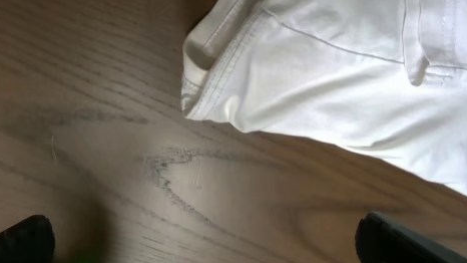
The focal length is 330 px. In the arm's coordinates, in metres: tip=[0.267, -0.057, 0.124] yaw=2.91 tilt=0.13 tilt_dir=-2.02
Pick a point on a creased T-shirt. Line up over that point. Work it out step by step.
Creased T-shirt: at (354, 49)
Where the gripper would land: (199, 108)
Error right in the image ≈ 0.091 m
Error up in the image ≈ 0.038 m
Image right, in the arm's axes = (cos(yaw), sin(yaw)) = (cos(2.91), sin(2.91)) = (-0.973, 0.230)
Image up, in the arm's axes = (-sin(yaw), cos(yaw)) = (-0.230, -0.973)
Move = error right · image right + error up · image up = 0.091 · (-0.973, 0.230) + 0.038 · (-0.230, -0.973) = (-0.097, -0.016) m
Goal = tip + move = (0.267, -0.057) + (-0.097, -0.016) = (0.170, -0.073) m
Length of the move = √((-0.097)² + (-0.016)²) = 0.098 m
Lined up before moving (within 0.02 m)? 0.098 ≥ 0.02, so no
